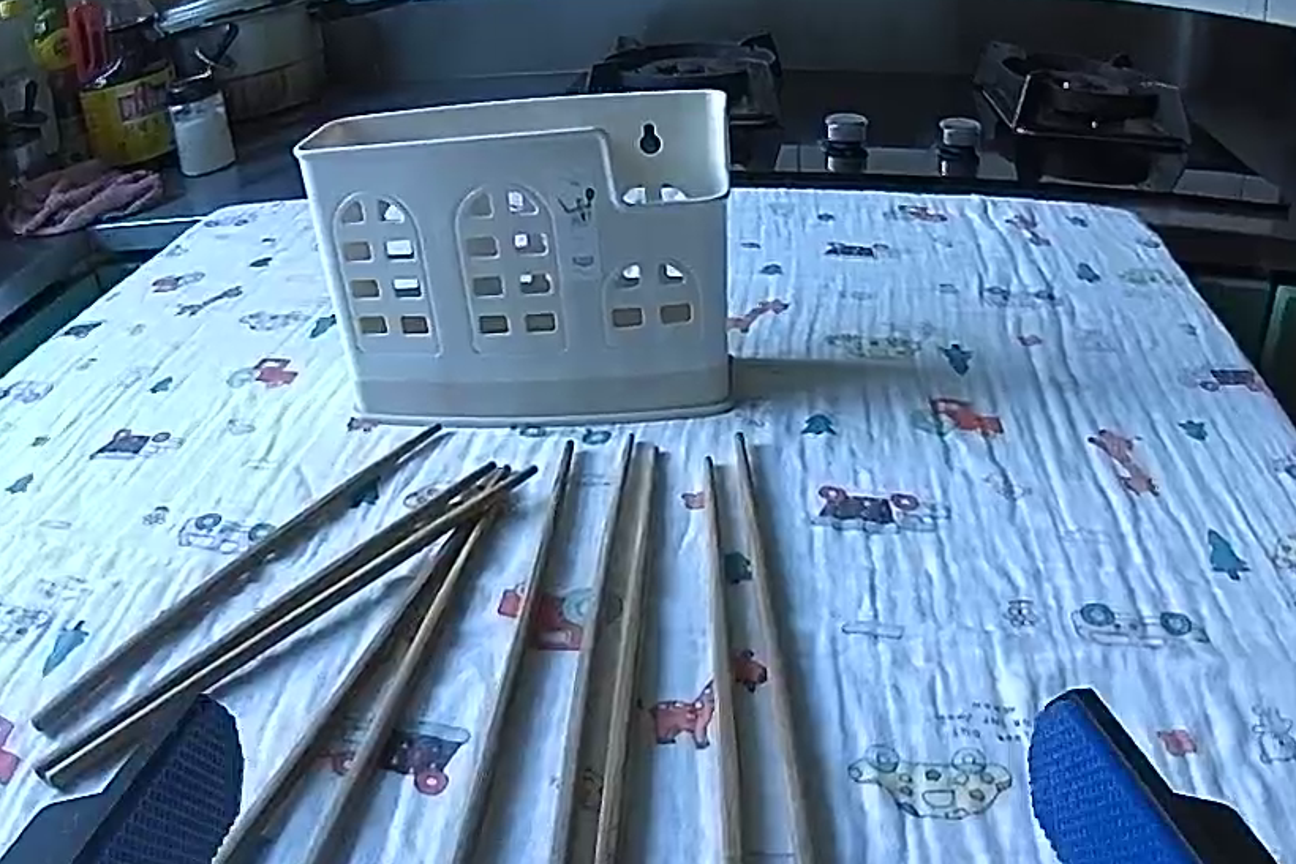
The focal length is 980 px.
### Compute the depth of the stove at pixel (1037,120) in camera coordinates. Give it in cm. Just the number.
89.3

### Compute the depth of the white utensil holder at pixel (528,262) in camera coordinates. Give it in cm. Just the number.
42.9

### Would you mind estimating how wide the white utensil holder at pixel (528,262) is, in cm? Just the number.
18.8

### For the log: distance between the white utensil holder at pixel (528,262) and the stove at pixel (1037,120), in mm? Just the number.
697

